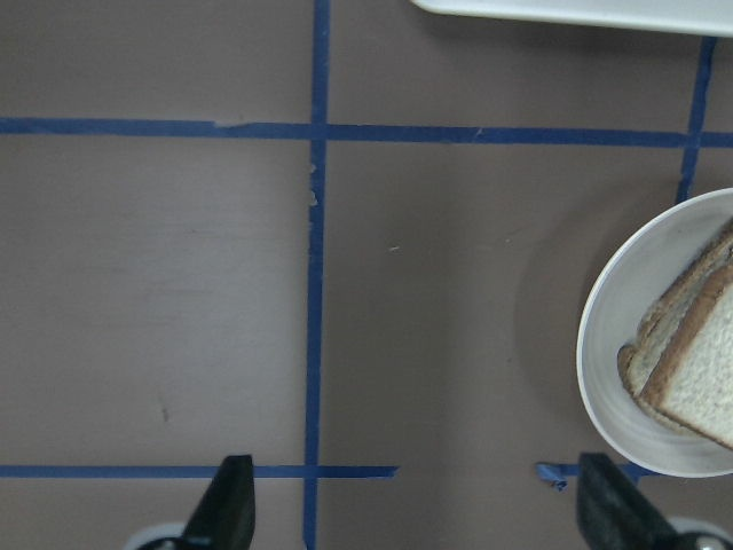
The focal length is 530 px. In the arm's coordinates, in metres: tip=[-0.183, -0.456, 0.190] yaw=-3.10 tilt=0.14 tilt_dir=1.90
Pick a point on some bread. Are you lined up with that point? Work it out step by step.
Bread: at (688, 389)
Spot straight below the gripper: (376, 291)
Error right in the picture ≈ 0.195 m
Error up in the picture ≈ -0.056 m
Picture right, in the arm's axes = (cos(yaw), sin(yaw)) = (cos(-3.10), sin(-3.10)) = (-0.999, -0.042)
Picture up, in the arm's axes = (-sin(yaw), cos(yaw)) = (0.042, -0.999)
Move = error right × picture right + error up × picture up = 0.195 × (-0.999, -0.042) + (-0.056) × (0.042, -0.999) = (-0.197, 0.048) m
Target = tip + move = (-0.183, -0.456) + (-0.197, 0.048) = (-0.380, -0.408) m
Length of the move = √((-0.197)² + 0.048²) = 0.203 m
Lined up (within 0.02 m)? 0.203 ≥ 0.02, so no
